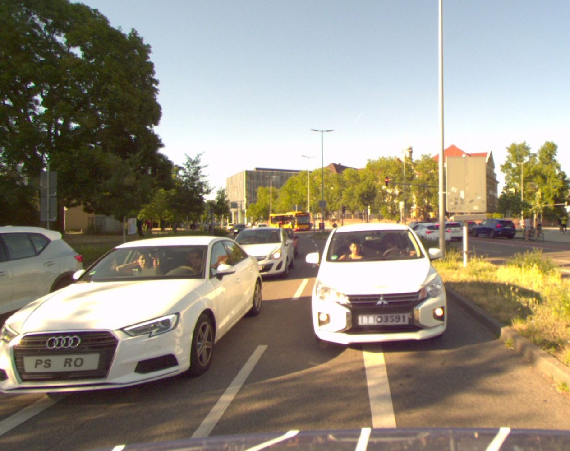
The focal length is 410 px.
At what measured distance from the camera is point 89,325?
163 inches

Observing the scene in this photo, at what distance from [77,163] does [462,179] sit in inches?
1032

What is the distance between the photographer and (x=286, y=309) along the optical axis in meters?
8.11

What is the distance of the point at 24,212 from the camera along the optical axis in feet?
142

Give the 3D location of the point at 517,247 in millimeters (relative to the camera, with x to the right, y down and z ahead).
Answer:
(13272, 1271, 21179)

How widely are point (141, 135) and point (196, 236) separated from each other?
28.4 ft

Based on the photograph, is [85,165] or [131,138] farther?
[131,138]

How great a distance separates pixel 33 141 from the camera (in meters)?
30.0

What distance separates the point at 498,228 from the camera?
28.6 metres

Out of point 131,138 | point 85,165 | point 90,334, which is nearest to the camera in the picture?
point 90,334

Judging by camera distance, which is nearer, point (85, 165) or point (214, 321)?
point (214, 321)

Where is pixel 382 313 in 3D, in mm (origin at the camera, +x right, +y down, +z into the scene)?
(1104, 979, 4402)

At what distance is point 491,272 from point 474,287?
3.42 m

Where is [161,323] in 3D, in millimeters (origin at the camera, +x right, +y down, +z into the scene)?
(-1083, 917, 4148)

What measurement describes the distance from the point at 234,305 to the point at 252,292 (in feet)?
3.11

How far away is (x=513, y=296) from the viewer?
23.4ft

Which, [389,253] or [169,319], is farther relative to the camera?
[389,253]

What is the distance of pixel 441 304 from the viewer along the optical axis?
181 inches

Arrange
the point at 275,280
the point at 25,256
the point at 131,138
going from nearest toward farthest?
the point at 25,256 → the point at 275,280 → the point at 131,138

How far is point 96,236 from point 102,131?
15637mm

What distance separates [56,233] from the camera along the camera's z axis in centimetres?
3903

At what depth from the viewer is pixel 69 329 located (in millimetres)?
4120

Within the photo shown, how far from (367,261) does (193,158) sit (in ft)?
97.1
